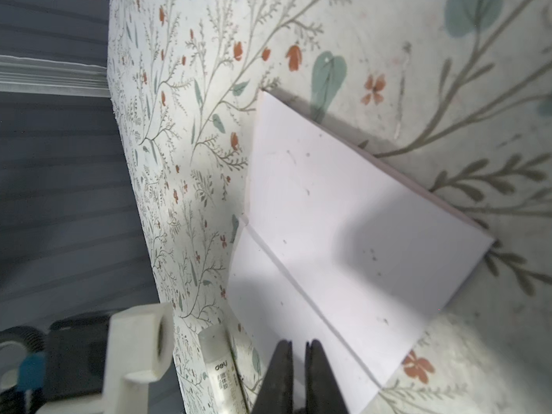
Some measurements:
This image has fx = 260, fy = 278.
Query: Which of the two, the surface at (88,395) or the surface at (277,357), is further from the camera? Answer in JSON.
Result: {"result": "surface at (88,395)"}
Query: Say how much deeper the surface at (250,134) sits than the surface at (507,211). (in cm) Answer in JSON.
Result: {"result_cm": 10.3}
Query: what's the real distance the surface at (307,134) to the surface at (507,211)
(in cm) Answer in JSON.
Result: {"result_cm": 8.4}
